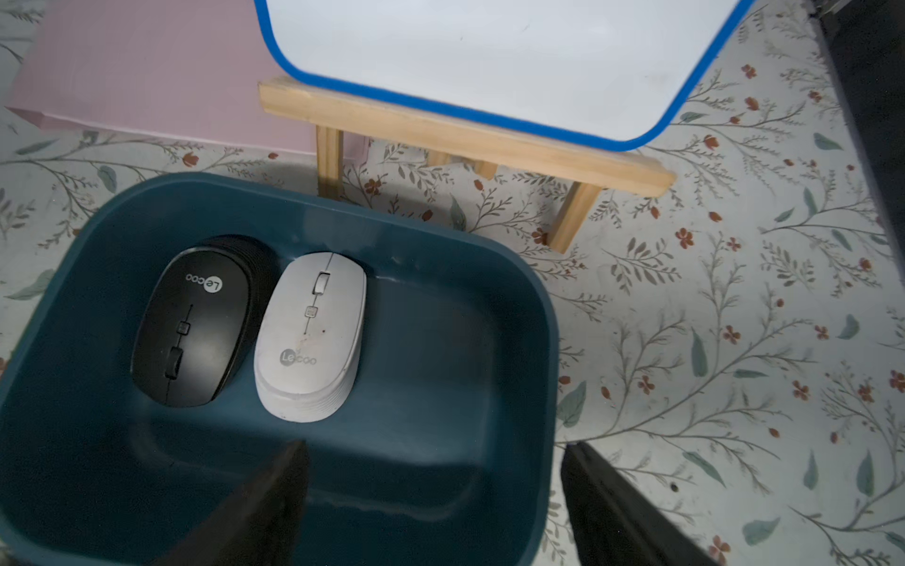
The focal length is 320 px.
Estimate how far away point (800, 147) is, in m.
0.31
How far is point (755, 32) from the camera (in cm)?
35.2
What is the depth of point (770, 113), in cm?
32.2
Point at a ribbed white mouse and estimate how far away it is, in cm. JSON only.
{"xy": [309, 337], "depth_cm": 18.6}
